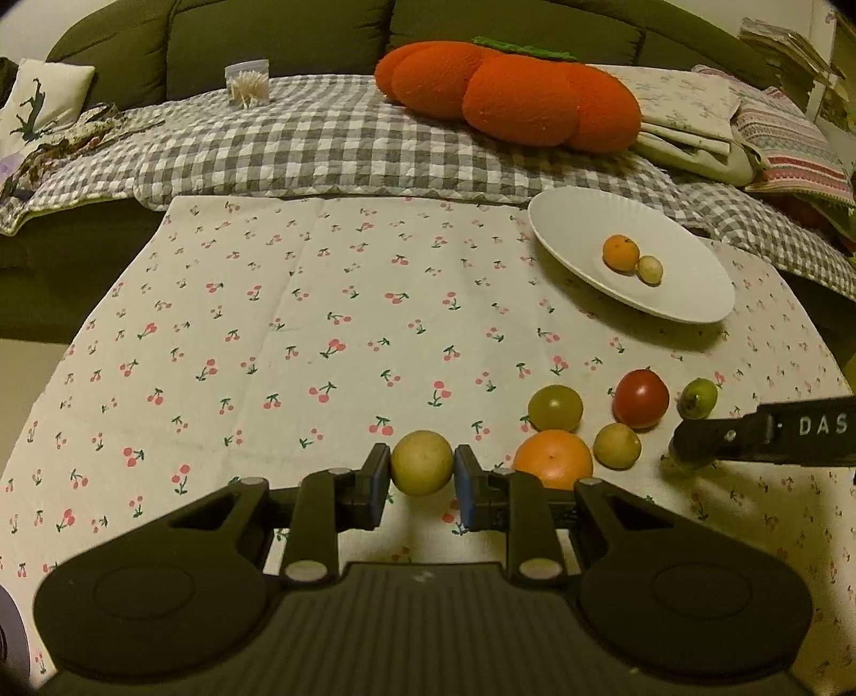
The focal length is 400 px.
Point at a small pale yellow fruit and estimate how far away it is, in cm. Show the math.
Pixel: (423, 460)
Endpoints: (422, 430), (422, 495)
Size in pixels = 495 - 430 = 65 px
Real size ~ 2.4 cm
Depth = focal length * real size / size in pixels = 400 * 2.4 / 65 = 14.8 cm
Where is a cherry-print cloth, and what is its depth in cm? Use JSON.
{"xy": [272, 339], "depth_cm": 26.1}
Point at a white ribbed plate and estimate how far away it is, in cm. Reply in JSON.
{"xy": [572, 221], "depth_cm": 36.2}
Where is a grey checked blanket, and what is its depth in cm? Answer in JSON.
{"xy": [328, 134], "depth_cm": 38.6}
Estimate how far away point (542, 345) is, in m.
0.274
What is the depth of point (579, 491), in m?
0.092
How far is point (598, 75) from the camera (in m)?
0.371
